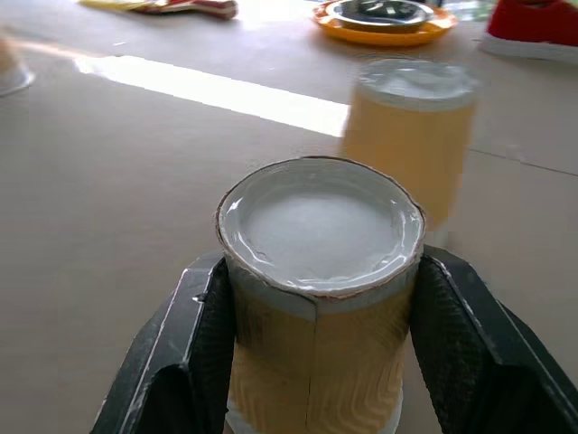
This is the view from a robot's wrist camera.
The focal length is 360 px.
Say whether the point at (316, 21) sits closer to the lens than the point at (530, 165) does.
No.
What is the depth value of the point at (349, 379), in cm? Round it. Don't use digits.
Eight centimetres.
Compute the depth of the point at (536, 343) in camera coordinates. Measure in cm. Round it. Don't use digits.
Six centimetres.
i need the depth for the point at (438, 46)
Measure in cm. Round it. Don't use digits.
Forty-seven centimetres.
